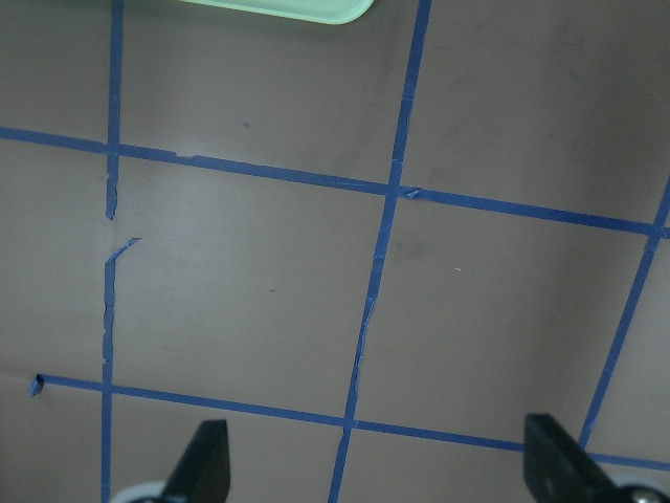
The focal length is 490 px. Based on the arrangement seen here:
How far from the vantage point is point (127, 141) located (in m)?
0.414

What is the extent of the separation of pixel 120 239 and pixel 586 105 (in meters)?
0.417

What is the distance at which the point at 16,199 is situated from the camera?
430 mm

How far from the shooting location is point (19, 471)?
515 mm

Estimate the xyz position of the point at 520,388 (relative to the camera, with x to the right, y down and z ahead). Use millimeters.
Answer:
(180, 132, 475)

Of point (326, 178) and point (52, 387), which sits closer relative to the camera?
point (326, 178)

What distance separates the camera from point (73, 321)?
0.463m

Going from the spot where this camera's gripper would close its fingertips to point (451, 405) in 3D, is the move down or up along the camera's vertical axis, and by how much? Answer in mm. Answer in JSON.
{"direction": "down", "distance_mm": 92}

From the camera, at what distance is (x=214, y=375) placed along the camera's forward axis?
1.565ft

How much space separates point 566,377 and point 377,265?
21.8cm

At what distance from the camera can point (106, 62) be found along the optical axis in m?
0.396

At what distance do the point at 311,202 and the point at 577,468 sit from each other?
33.5 cm

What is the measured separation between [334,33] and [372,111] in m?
0.068

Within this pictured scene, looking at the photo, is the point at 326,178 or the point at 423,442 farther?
the point at 423,442

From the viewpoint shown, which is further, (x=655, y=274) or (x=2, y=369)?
(x=2, y=369)

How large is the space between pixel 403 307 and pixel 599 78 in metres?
0.251

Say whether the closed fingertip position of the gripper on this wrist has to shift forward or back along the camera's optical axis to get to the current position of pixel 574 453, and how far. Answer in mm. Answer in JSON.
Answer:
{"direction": "back", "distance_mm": 40}

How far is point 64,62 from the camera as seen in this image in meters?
0.396

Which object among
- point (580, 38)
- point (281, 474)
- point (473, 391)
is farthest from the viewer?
point (281, 474)

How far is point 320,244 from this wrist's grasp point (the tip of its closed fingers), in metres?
0.285

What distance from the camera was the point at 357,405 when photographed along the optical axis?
0.484 m

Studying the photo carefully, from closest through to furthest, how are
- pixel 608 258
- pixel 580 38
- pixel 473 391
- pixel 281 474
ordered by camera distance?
pixel 580 38
pixel 608 258
pixel 473 391
pixel 281 474

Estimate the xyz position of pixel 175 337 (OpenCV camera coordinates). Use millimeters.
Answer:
(-154, 81, 466)

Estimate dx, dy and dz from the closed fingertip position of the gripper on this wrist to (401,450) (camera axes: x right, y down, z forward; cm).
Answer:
(5.5, 14.4, 33.8)

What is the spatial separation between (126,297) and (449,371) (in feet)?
1.035

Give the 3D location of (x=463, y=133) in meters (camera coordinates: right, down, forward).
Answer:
(0.106, -0.100, 0.407)

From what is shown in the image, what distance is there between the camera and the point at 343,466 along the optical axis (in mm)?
506
